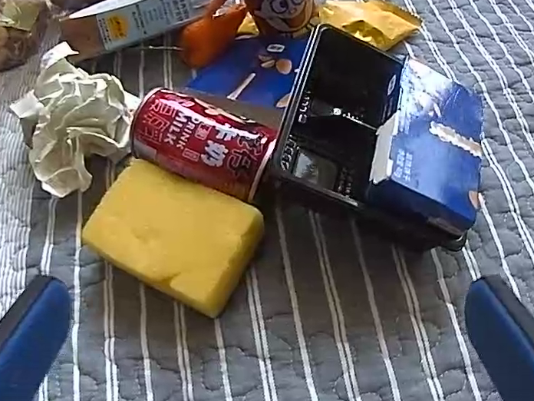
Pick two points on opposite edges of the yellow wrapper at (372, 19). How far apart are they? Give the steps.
Actual span ≈ 7.1 cm
Opposite edges: (329, 0), (409, 36)
Span in pixels = √((409 − 329)² + (36 − 0)²) = 88 px
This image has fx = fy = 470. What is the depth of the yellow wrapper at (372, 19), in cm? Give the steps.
Depth = focal length × actual span / span in pixels = 470 × 7.1 / 88 = 37.9 cm
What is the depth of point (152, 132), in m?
0.268
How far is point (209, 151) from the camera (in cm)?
25.7
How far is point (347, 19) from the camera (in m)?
0.355
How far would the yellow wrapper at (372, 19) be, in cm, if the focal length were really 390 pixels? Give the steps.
Depth = focal length × actual span / span in pixels = 390 × 7.1 / 88 = 31.5 cm
